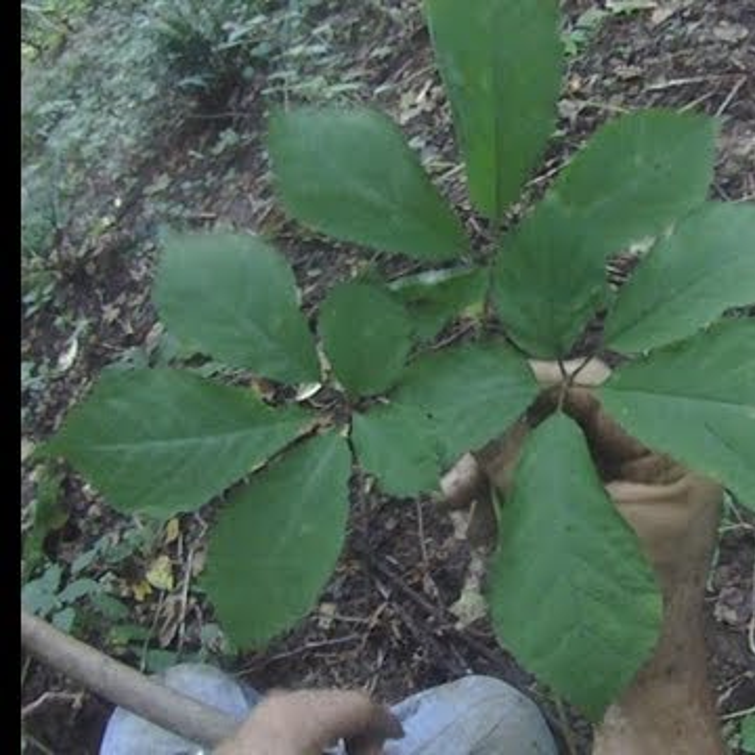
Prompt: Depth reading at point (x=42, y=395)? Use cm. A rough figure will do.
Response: 173 cm

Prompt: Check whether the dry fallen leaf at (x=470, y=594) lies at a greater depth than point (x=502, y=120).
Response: Yes

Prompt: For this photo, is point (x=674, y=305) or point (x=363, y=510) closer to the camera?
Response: Point (x=674, y=305)

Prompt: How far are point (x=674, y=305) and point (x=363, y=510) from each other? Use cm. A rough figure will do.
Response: 55 cm

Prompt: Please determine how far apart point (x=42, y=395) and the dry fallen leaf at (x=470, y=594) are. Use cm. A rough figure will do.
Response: 55 cm

